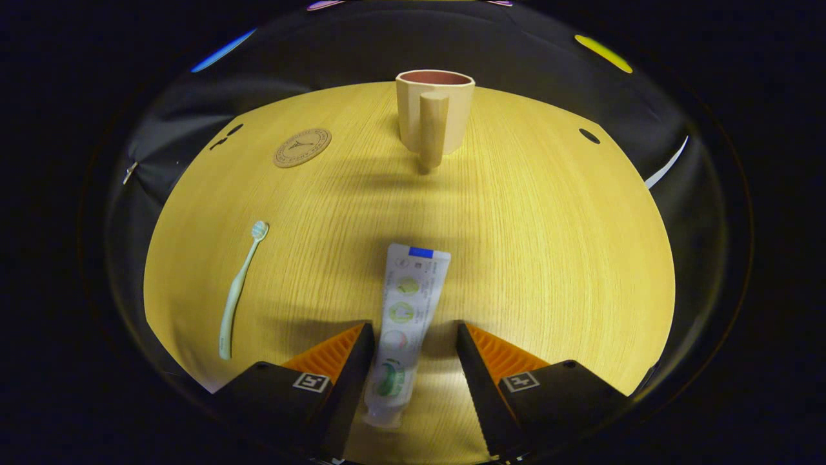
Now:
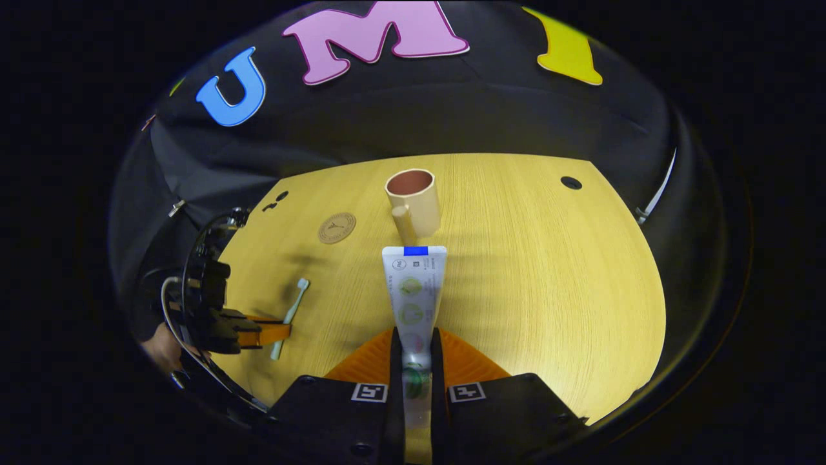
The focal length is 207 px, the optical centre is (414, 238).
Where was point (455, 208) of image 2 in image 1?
[475, 129]
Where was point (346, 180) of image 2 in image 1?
[318, 100]
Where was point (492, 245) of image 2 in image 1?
[533, 176]
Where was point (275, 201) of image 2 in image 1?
[225, 136]
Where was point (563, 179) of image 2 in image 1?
[581, 130]
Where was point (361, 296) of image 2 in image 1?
[344, 242]
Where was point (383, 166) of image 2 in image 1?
[368, 88]
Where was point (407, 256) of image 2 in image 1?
moved
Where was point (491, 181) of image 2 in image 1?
[508, 113]
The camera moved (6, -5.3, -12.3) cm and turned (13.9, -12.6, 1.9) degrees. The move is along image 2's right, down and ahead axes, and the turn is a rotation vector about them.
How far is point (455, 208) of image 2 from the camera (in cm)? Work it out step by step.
In image 1: (475, 129)
Lens distortion: too large to triangulate
Estimated depth ≈ 38.1 cm
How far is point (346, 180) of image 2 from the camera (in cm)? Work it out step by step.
In image 1: (318, 100)
Lens distortion: too large to triangulate
Estimated depth ≈ 55.0 cm
